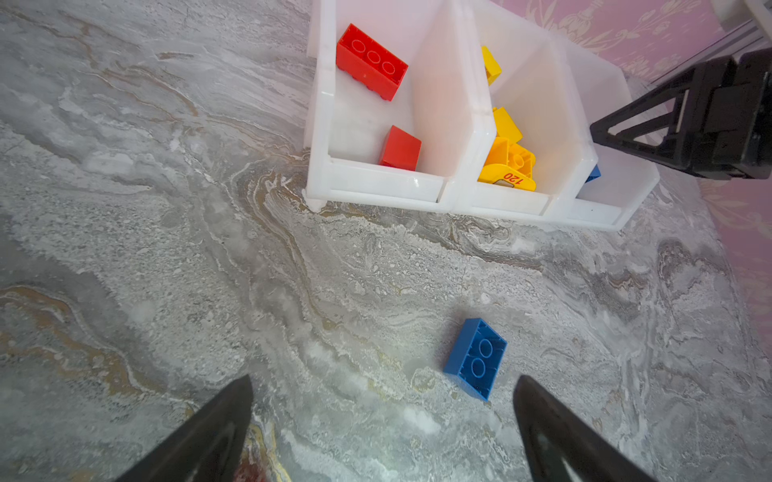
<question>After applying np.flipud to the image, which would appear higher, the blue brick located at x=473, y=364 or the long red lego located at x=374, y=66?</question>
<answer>The blue brick</answer>
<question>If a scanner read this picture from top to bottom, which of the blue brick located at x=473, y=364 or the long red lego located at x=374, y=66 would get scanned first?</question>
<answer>The long red lego</answer>
